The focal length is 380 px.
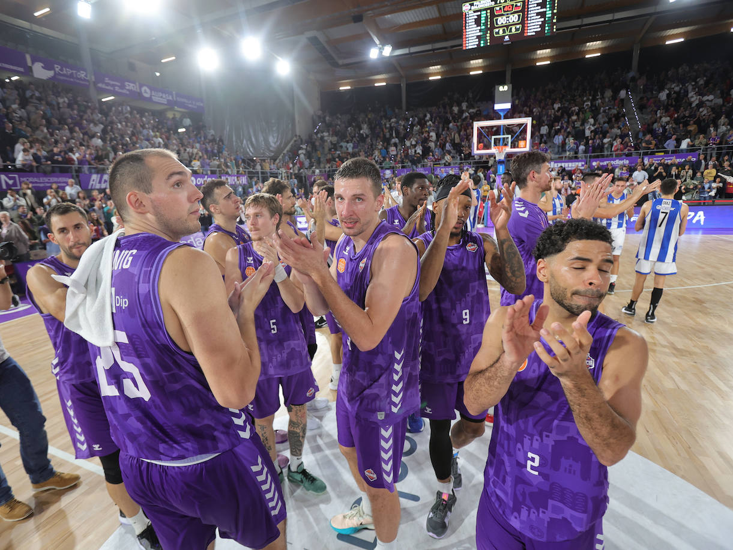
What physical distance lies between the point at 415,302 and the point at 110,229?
11.5 metres

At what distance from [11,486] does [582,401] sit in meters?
4.31

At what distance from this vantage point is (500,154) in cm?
1613

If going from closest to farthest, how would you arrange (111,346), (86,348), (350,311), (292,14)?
(111,346)
(350,311)
(86,348)
(292,14)

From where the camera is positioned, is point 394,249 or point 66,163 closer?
point 394,249

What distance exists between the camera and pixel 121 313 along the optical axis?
1353 millimetres

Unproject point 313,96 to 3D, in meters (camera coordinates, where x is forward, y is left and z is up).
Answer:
(25.52, 3.57, 11.92)

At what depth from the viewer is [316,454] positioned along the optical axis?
342 centimetres

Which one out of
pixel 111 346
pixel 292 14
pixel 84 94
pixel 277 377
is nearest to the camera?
pixel 111 346

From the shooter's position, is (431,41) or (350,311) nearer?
(350,311)

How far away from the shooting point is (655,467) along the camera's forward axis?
10.3 feet

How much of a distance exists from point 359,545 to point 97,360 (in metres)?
2.06

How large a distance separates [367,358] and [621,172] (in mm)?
19981

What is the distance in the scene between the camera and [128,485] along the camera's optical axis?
62.5 inches

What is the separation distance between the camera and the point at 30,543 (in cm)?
260

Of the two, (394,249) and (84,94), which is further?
(84,94)

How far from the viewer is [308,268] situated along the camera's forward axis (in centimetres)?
170

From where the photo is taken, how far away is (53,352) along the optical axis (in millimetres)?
5718

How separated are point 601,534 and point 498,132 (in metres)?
17.5

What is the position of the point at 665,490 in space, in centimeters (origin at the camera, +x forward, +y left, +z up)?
(291, -218, -158)

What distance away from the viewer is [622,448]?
4.47 feet

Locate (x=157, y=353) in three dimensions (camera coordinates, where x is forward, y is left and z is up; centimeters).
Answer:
(137, 77, -29)

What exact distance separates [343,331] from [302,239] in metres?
0.58
